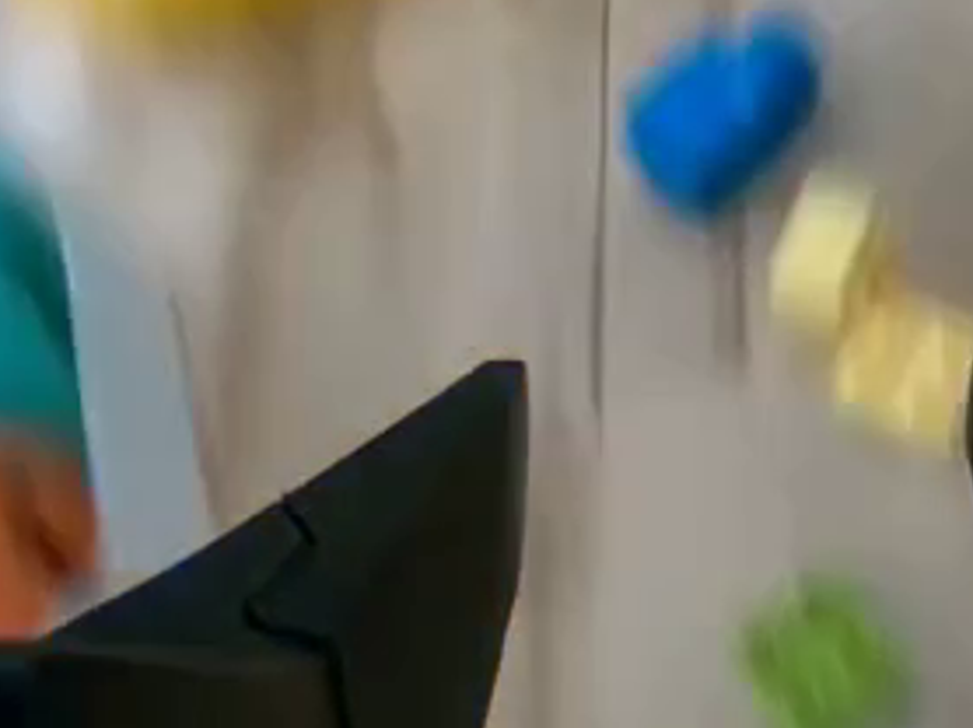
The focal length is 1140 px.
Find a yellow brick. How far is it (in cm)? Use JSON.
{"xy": [831, 257], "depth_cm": 28.6}
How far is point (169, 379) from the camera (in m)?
0.353
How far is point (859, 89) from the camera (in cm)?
34.3
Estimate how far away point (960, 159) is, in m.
0.323
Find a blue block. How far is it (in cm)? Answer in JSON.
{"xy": [722, 103], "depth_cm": 31.6}
